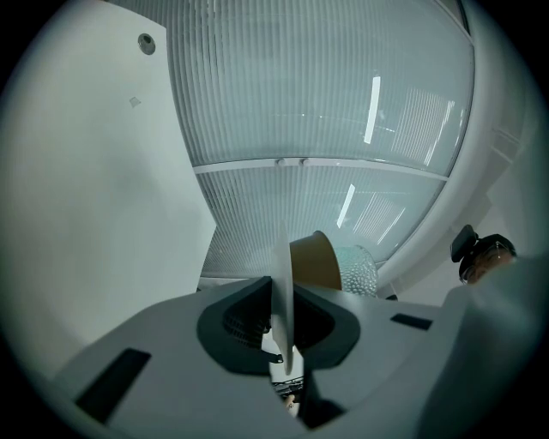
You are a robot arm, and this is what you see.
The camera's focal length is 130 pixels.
* **the surface at (394,252) camera range:** 1153 mm
* **greater camera distance (the surface at (234,147), the surface at (267,251)):** The surface at (267,251)
* **farther-by the surface at (347,198) vs the surface at (177,145):** 327 mm
